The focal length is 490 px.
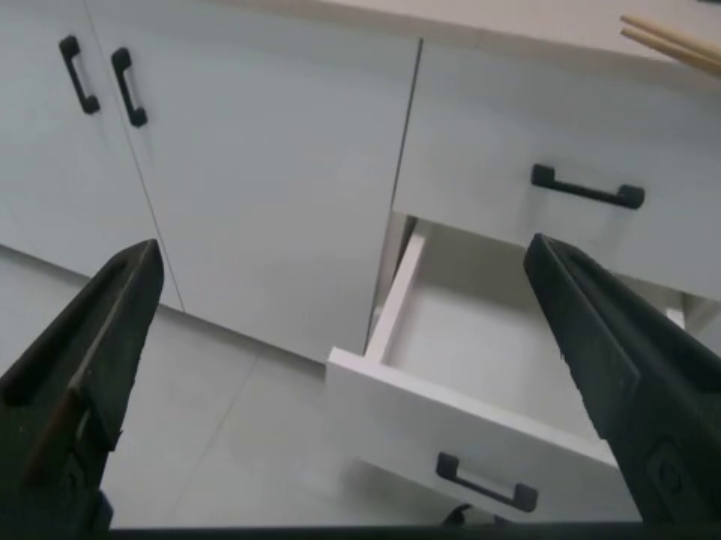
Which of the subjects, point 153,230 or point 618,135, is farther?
point 153,230

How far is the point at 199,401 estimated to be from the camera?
1.00m

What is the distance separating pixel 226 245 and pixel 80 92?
0.30 meters

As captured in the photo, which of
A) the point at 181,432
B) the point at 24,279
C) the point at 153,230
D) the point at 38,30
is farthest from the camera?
the point at 24,279

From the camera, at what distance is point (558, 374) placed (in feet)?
2.31

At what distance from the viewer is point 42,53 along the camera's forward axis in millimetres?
611

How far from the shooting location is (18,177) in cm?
83.5

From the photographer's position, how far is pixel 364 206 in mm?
645

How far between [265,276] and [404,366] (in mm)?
286

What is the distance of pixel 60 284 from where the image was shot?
112.3cm

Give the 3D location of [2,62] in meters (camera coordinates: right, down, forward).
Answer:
(-0.501, -0.291, 0.644)

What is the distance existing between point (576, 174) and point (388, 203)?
0.689 feet

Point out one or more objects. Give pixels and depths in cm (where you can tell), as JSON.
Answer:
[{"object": "chopsticks", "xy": [712, 56]}, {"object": "drawer", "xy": [478, 330], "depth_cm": 74.5}]

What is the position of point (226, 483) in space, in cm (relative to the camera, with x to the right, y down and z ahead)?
(-25.5, 40.0, 90.7)

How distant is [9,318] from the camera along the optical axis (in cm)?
105.8

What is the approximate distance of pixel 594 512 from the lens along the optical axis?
527 millimetres

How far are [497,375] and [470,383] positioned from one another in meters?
0.04
